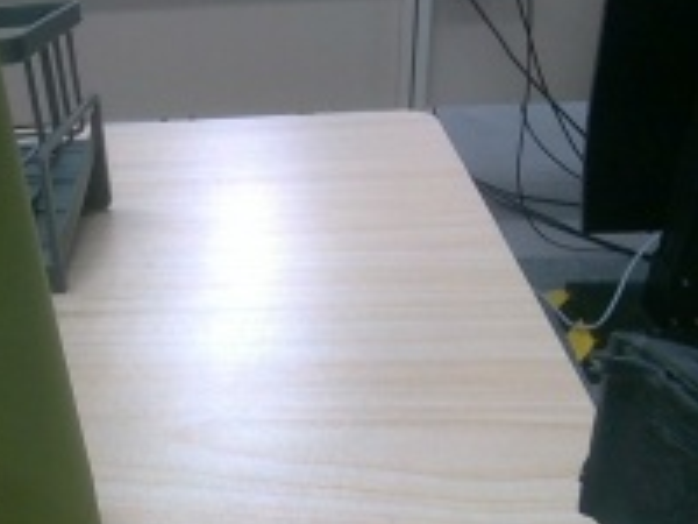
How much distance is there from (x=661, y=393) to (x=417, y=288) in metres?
0.224

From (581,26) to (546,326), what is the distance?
145.4cm

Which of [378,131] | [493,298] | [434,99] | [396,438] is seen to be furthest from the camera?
[434,99]

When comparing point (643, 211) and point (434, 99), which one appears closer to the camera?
point (643, 211)

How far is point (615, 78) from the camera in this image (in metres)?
1.396

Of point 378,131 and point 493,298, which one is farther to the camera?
point 378,131

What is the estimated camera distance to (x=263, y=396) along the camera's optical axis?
24.7 cm

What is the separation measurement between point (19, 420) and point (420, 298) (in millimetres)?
193

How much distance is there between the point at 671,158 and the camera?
1.447 m

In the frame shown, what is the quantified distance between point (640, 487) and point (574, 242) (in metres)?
1.737

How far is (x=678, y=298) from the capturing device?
1457mm

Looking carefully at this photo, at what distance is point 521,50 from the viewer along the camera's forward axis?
1626 millimetres

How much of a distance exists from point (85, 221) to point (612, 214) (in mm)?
1297

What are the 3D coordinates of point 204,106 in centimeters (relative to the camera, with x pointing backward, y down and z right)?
(-165.7, -33.9, -31.8)

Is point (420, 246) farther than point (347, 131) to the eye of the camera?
No

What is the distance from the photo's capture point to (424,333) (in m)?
0.283

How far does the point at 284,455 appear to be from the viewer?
222 millimetres

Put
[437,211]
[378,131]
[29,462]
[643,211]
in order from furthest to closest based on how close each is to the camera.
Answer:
[643,211] > [378,131] > [437,211] > [29,462]

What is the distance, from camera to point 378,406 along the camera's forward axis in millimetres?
244

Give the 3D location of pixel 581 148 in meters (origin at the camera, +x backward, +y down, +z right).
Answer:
(-1.709, -0.231, 0.471)

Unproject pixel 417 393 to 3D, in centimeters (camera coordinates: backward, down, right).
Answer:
(-25.1, 4.3, 2.1)

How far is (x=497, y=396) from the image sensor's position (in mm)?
251

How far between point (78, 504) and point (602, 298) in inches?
60.62
